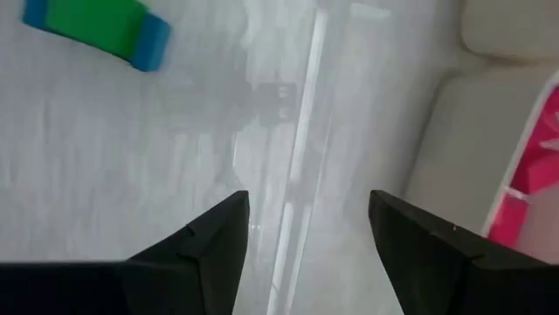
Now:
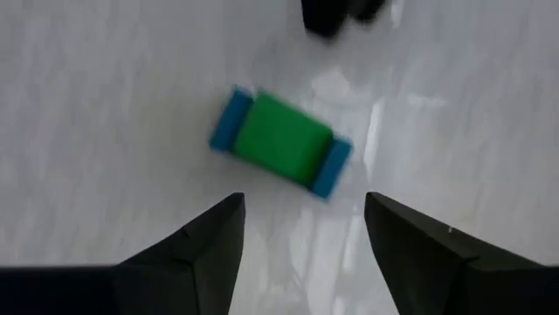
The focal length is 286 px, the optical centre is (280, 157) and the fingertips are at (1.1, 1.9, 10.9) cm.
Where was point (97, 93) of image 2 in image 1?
out of view
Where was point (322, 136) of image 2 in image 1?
[138, 16]
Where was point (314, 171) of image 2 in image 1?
[131, 47]
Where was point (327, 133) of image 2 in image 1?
[139, 12]
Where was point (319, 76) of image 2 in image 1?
out of view
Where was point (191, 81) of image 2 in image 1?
out of view
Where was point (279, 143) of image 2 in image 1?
[94, 22]
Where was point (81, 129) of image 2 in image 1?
out of view
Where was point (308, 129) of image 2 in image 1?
[125, 11]
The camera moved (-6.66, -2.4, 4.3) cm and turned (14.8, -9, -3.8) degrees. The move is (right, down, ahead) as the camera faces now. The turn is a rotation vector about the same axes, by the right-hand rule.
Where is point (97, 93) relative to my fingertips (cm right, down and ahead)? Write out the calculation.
In image 1: out of view, so can't triangulate
Depth by eye ≈ 15.1 cm
Right of the camera = (x - centre x) * depth / focal length = (97 - 280) * 15.1 / 286 = -9.7 cm
Down from the camera = (y - centre y) * depth / focal length = (93 - 157) * 15.1 / 286 = -3.4 cm
Offset = (right, down, depth) - fingertips = (-9.7, -3.4, 15.1) - (1.1, 1.9, 10.9) = (-10.8, -5.3, 4.2) cm
Between the fingers? no
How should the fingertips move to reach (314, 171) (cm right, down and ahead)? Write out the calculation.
In image 1: (131, 47)
Lens distortion: small
Without the rotation = (131, 47) rotated by (-14.8, 9, 3.8) degrees = (196, 123)
Parallax in x = 196 - 314 = -118 px
Pixels from centre = 196 - 280 = -84 px
Depth = (focal length * move right - pixels from centre * move ahead) / parallax = (286 * (-6.66) - (-84) * 4.3) / (-118) = (-1904.76 - (-361.2)) / (-118) = -1543.56 / (-118) = 13.1 cm
Right of the camera = (x - centre x) * depth / focal length = (314 - 280) * 13.1 / 286 = 1.6 cm
Down from the camera = (y - centre y) * depth / focal length = (171 - 157) * 13.1 / 286 = 0.6 cm
Offset = (right, down, depth) - fingertips = (1.6, 0.6, 13.1) - (1.1, 1.9, 10.9) = (0.5, -1.3, 2.2) cm
Between the fingers? no
